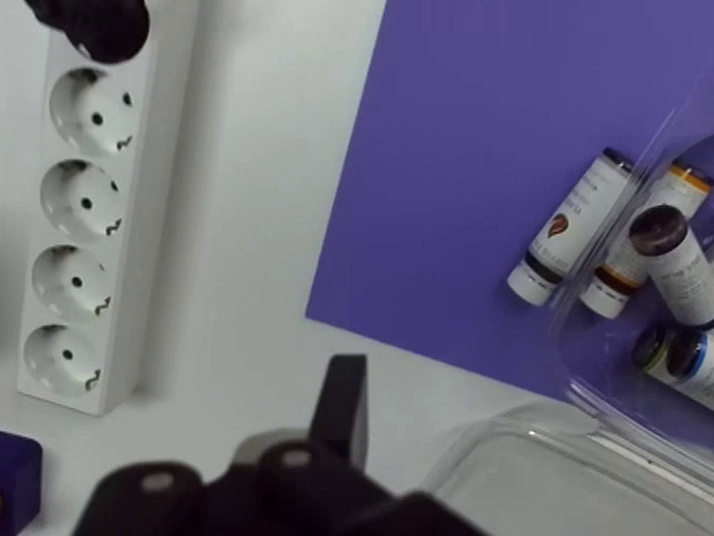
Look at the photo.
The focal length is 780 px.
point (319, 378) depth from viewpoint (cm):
42.0
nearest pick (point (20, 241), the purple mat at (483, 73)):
purple mat at (483, 73)
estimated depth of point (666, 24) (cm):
33.4
